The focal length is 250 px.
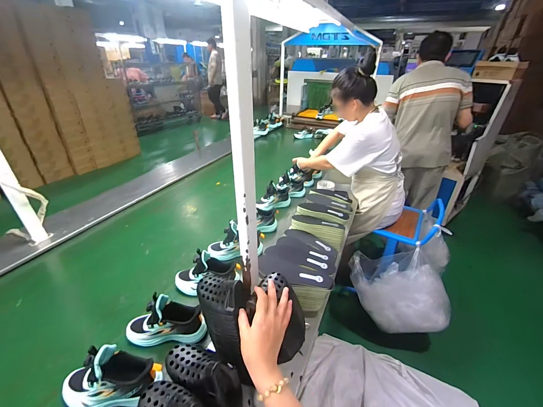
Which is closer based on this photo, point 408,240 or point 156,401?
point 156,401

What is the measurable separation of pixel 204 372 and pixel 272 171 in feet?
6.970

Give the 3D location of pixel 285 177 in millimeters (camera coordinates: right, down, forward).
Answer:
(71, -133, 1299)

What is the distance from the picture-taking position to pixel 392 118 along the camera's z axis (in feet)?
5.441

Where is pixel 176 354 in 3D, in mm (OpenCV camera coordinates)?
(-177, 281, 470)

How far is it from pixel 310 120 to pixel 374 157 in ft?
5.468

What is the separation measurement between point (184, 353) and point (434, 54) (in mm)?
1908

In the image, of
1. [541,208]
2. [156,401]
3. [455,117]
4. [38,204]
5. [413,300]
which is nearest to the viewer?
[156,401]

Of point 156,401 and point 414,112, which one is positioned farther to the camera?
point 414,112

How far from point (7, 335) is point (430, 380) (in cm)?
131.8

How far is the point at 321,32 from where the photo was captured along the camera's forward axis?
7.093ft

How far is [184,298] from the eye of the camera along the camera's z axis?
78.5cm

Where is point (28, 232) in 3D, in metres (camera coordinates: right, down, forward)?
(-0.881, 0.104, 0.918)

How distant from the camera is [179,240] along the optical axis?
0.984 m

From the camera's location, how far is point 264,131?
228.7 centimetres

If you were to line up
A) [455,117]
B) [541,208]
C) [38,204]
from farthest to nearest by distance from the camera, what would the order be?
[541,208], [455,117], [38,204]

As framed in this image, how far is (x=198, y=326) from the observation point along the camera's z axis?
0.652 m

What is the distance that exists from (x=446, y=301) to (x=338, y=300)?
0.538 metres

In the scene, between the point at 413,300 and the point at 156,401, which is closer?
the point at 156,401

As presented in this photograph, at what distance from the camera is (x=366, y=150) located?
116.2cm

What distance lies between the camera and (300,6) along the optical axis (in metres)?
2.062

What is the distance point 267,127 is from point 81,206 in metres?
1.612

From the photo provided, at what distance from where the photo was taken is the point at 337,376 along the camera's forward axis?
0.821 m
